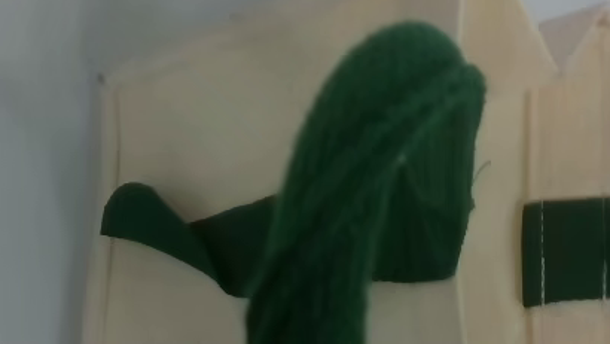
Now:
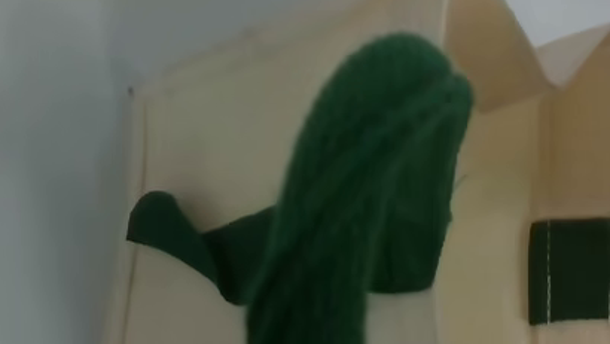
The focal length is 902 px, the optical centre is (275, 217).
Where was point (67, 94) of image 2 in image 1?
[60, 76]
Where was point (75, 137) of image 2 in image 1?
[68, 121]
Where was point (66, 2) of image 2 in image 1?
out of view
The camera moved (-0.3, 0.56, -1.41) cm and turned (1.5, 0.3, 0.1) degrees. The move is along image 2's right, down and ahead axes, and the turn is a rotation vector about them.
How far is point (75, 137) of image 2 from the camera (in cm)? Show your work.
In image 1: (68, 121)
Lens distortion: small
Corrected for the turn = (68, 121) rotated by (-1.5, -0.3, -0.1) degrees = (63, 145)
Parallax in x = 63 - 75 = -12 px
Pixels from centre = 63 - 275 = -212 px
Depth = (focal length * move right - pixels from centre * move ahead) / parallax = (902 * (-0.3) - (-212) * (-1.41)) / (-12) = (-270.6 - 298.92) / (-12) = -569.52 / (-12) = 47.5 cm
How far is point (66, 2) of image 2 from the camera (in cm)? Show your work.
In image 1: out of view, so can't triangulate
Depth ≈ 50.0 cm
